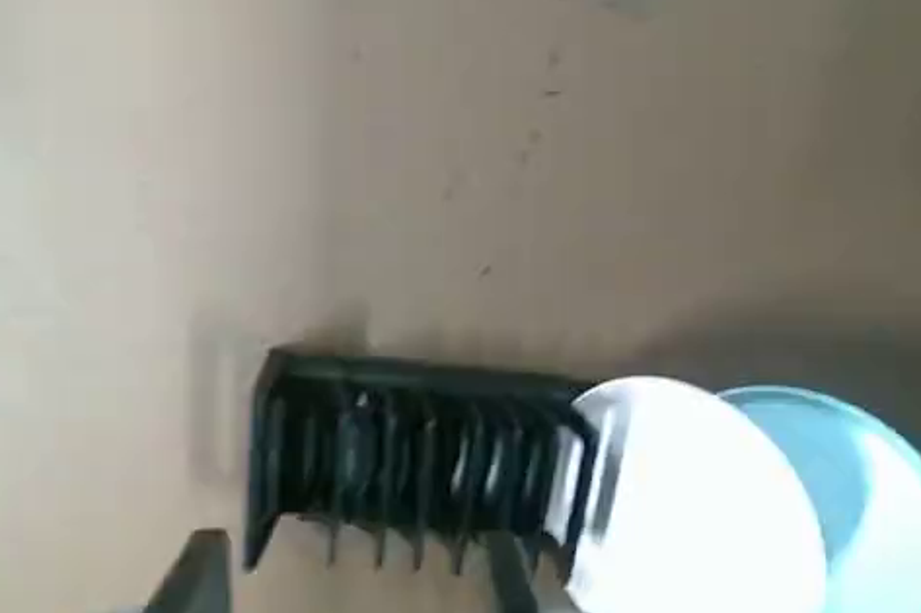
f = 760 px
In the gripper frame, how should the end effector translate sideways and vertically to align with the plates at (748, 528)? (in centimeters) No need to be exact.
21cm to the right; 12cm down.
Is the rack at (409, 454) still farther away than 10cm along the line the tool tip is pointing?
Yes.
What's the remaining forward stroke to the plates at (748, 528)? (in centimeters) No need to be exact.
28cm.
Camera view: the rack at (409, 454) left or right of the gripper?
Right.
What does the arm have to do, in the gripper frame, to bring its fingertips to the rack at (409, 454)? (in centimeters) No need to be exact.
1cm to the right; 8cm down; 32cm forward.
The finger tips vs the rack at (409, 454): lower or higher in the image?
Lower.
